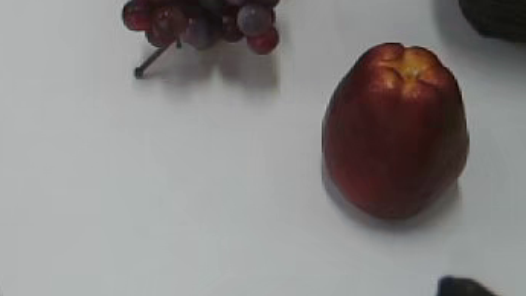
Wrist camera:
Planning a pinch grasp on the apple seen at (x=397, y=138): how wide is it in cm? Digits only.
7.7
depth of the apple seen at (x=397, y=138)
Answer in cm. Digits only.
34.0
